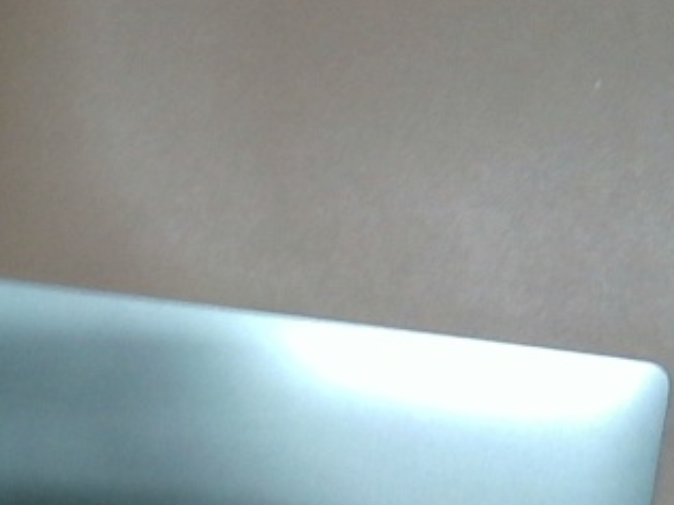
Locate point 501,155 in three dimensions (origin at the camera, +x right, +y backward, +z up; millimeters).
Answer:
(64, -339, 38)

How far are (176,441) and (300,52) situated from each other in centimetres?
15.8

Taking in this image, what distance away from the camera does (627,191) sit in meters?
0.344

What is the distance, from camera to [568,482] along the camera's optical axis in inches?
12.95

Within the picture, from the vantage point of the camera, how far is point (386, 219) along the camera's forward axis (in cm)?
33.2

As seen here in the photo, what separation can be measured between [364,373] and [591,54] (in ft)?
0.505

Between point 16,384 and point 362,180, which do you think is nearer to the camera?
point 16,384

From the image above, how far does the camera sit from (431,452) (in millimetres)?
323

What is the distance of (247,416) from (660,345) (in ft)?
0.552

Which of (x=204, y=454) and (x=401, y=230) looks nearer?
(x=204, y=454)

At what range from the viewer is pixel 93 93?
321mm

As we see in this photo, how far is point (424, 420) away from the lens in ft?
1.061

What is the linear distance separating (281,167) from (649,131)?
0.481 feet

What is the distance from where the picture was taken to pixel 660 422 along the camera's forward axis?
33.5 cm

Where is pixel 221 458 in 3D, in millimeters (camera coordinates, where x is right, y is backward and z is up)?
(-45, -313, -80)

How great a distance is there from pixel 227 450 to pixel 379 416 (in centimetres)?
6.1

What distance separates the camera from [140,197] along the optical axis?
32.2 cm

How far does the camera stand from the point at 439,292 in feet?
1.094

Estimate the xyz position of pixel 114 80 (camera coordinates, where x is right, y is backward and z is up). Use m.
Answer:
(-0.086, -0.323, 0.066)

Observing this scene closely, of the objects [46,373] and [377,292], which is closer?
[46,373]

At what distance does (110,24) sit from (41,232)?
8.4 centimetres
